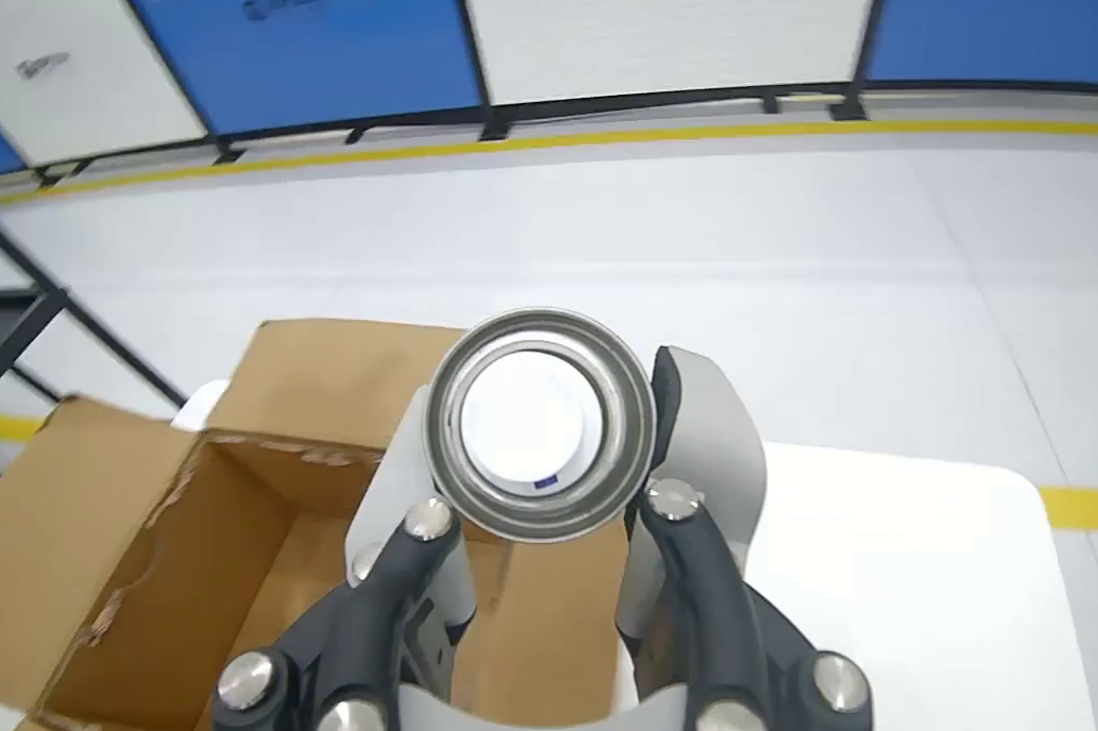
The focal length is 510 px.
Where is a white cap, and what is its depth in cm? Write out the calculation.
Pixel: (531, 423)
Edges: (462, 411), (601, 434)
Span in the image = √((601 − 462)² + (434 − 411)²) = 141 px
True span ≈ 2.5 cm
Depth = focal length × true span ÷ span in the image = 510 × 2.5 ÷ 141 = 9.0 cm
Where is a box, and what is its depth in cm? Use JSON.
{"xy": [135, 551], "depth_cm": 37.2}
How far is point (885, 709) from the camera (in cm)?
36.8
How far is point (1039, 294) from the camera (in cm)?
129.1
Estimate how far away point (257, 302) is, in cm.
166.4
